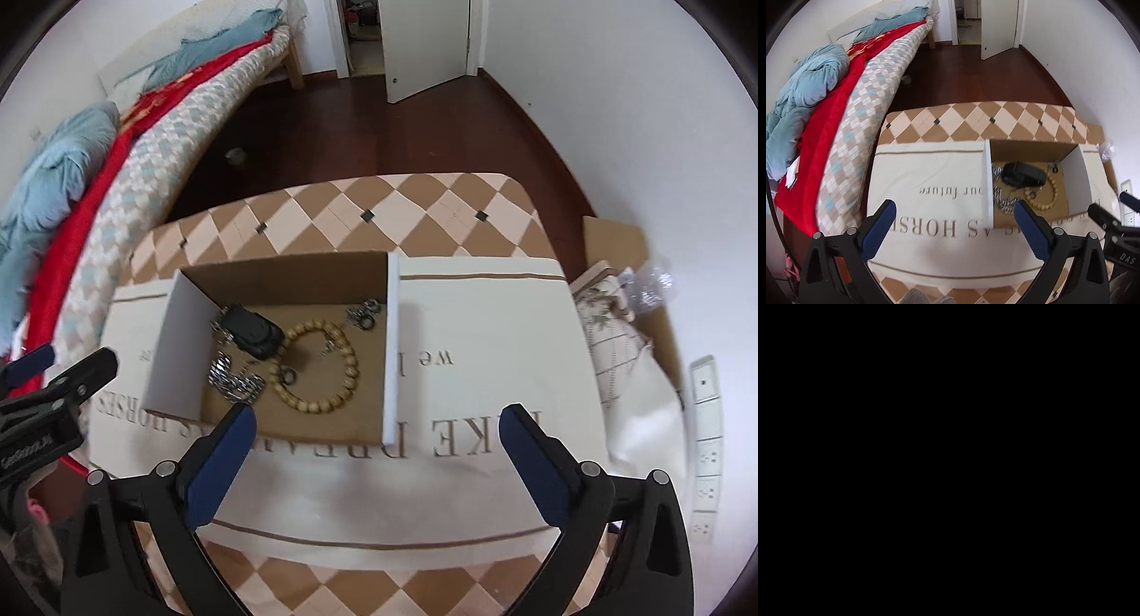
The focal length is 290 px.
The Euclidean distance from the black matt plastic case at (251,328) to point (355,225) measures 0.16 m.
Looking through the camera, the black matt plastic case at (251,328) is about 0.19 m away.
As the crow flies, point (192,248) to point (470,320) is 0.33 m.
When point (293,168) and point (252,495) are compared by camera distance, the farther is point (293,168).
